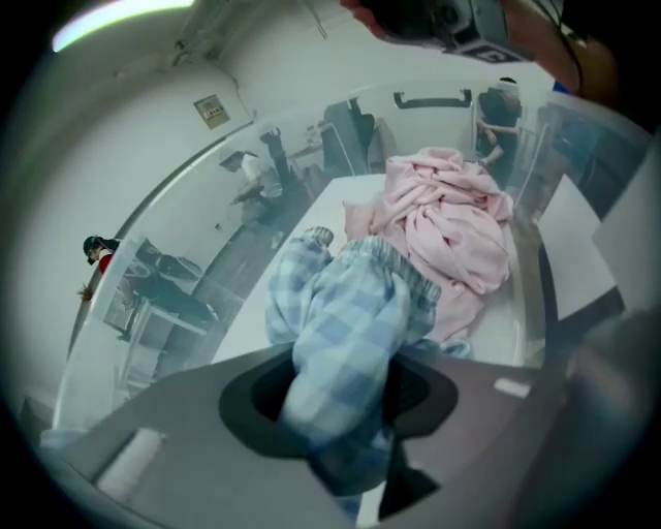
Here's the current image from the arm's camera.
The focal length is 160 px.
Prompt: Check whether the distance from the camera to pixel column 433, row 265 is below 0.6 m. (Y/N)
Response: Y

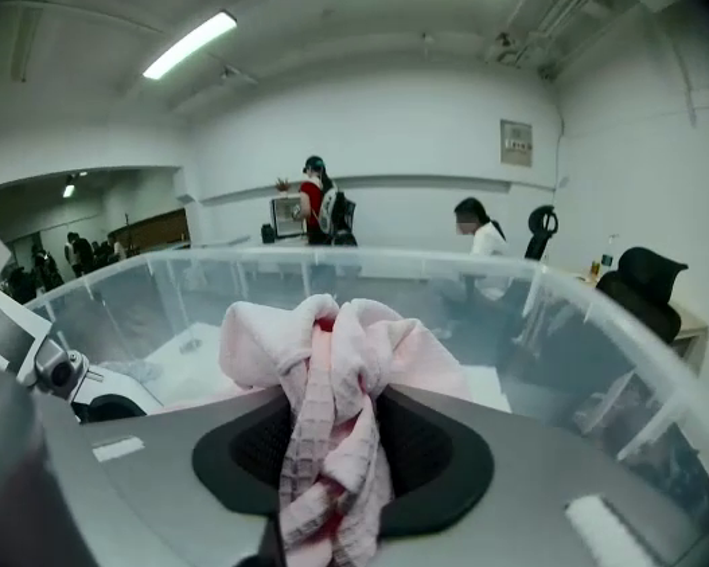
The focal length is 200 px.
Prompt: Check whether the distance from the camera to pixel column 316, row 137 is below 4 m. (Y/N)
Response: Y

